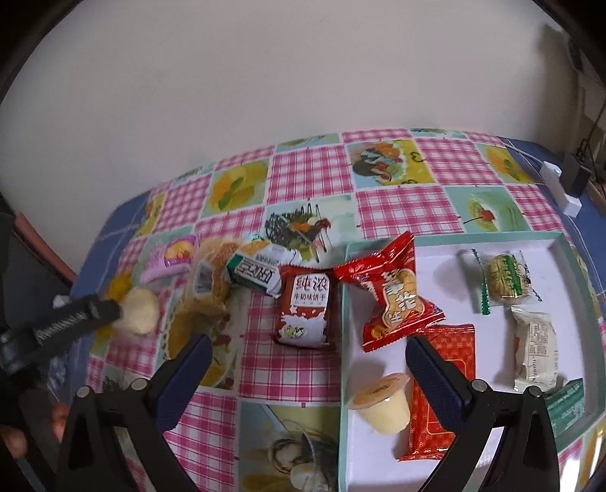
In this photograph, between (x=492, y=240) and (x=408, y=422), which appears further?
(x=492, y=240)

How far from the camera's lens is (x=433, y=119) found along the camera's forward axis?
33.1 cm

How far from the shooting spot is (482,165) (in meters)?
0.276

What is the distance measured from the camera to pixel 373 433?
0.142 m

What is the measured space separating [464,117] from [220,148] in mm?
502

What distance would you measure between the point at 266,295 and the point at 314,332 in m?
0.066

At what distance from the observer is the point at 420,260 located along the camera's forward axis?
214 mm

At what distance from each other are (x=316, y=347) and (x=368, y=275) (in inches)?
2.76

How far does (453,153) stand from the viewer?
0.299 metres

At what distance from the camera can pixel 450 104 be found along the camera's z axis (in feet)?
0.979

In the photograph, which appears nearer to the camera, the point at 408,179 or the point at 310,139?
the point at 408,179

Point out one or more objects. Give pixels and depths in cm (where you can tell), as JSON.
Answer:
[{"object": "white tray", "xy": [568, 265]}, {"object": "red snack bag", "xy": [394, 293], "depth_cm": 15.3}, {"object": "red flat packet", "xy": [428, 425], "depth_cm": 12.5}, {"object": "black plug", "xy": [566, 182]}, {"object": "brown-red biscuit packet", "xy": [305, 310], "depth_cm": 19.2}, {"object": "jelly cup", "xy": [383, 401], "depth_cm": 12.0}]

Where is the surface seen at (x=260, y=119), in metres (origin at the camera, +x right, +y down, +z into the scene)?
(-0.087, -0.273, 0.365)

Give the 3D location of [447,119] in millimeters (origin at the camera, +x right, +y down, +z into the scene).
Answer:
(273, -286, 324)

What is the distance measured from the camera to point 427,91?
0.955 feet

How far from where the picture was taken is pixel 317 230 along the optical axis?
0.271 metres

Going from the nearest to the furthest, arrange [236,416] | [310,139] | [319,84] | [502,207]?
1. [236,416]
2. [502,207]
3. [319,84]
4. [310,139]

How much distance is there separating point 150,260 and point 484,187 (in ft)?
1.604
